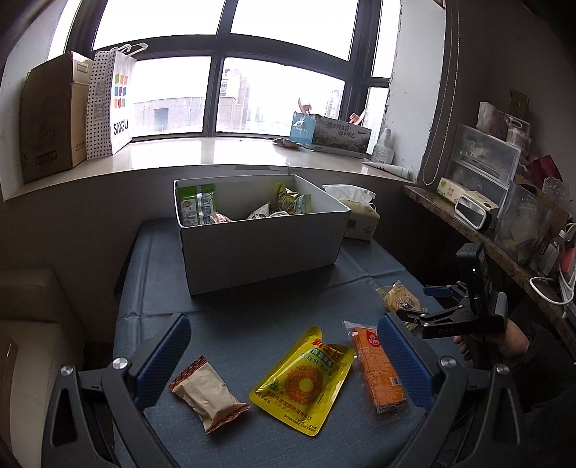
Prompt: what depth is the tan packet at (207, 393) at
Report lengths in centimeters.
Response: roughly 18.0cm

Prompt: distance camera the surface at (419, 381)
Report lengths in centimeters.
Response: roughly 6.2cm

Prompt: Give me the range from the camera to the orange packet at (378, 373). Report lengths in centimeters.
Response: roughly 22.6cm

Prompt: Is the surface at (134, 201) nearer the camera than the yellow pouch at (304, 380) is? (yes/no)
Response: no

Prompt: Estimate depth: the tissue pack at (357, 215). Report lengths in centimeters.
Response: roughly 52.4cm

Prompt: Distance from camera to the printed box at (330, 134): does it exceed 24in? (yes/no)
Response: yes

